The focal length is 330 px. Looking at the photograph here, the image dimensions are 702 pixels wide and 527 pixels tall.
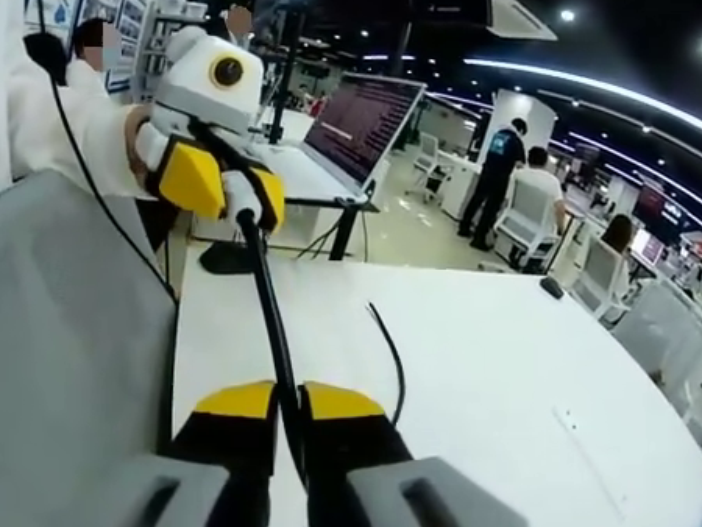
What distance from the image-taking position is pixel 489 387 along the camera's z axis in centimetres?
47.8

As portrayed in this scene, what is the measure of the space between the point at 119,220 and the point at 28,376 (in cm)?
21.1

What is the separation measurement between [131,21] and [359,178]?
3641 mm

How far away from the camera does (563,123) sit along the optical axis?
4.856 m

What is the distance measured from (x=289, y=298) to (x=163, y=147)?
1.304 ft

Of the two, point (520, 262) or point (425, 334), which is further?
point (520, 262)

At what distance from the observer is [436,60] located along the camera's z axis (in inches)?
186.95

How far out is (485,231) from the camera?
133.65 inches

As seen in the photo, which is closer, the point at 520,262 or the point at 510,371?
the point at 510,371

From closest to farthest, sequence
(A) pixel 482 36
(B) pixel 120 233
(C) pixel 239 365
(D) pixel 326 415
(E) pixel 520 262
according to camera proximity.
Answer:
(D) pixel 326 415
(B) pixel 120 233
(C) pixel 239 365
(E) pixel 520 262
(A) pixel 482 36

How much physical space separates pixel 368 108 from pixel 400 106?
9.7 centimetres

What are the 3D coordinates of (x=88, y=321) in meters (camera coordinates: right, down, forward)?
(-0.219, 0.056, 0.211)

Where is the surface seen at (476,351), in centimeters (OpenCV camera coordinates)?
(23.2, 16.1, 55.5)

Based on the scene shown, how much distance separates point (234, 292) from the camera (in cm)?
49.2

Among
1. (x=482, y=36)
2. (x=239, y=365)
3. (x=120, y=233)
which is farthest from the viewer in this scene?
(x=482, y=36)

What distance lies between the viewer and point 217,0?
3128mm

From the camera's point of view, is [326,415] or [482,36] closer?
[326,415]

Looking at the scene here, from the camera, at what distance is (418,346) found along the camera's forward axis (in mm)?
521

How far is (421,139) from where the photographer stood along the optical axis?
14.253 ft

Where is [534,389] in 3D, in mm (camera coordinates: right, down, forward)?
(341, 229, 501)

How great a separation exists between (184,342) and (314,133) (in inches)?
24.28

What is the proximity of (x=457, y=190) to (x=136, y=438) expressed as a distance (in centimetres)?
429.3

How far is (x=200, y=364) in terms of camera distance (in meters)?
0.350
